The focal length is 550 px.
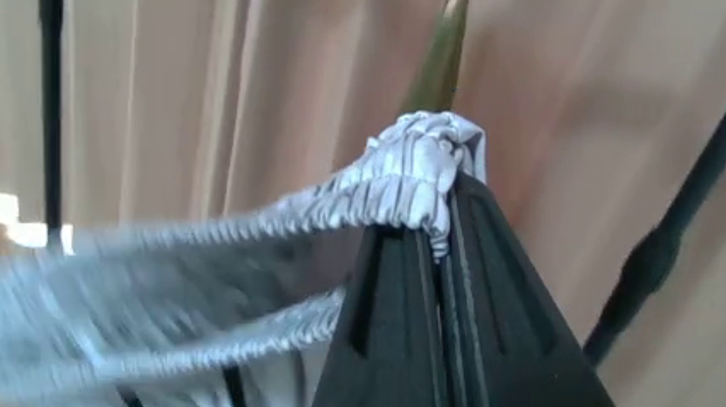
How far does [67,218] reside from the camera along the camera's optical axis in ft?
3.88

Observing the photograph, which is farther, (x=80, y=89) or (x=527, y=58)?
(x=80, y=89)

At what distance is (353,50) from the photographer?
0.78m

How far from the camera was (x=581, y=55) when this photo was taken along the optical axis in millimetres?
660

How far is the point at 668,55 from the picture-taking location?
619mm

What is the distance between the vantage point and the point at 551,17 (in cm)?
65.4

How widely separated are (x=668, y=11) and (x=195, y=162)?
0.76 m

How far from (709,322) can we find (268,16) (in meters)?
0.76

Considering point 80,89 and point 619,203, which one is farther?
point 80,89

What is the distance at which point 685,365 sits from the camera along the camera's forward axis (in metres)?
0.80

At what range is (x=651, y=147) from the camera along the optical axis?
675mm

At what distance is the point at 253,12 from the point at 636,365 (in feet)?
2.57

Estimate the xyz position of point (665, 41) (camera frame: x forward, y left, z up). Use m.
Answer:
(0.614, -0.349, 0.187)

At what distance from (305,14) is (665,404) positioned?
81.5cm

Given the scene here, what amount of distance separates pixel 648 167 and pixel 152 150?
0.78m

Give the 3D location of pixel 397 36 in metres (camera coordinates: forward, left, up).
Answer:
(0.738, -0.048, 0.223)

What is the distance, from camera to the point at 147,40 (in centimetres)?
85.1

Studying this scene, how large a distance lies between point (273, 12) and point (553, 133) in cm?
41.2

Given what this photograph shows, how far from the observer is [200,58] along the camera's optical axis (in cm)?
87.0

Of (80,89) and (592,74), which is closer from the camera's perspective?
(592,74)

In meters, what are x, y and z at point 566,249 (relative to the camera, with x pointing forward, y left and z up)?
(0.788, -0.299, -0.068)
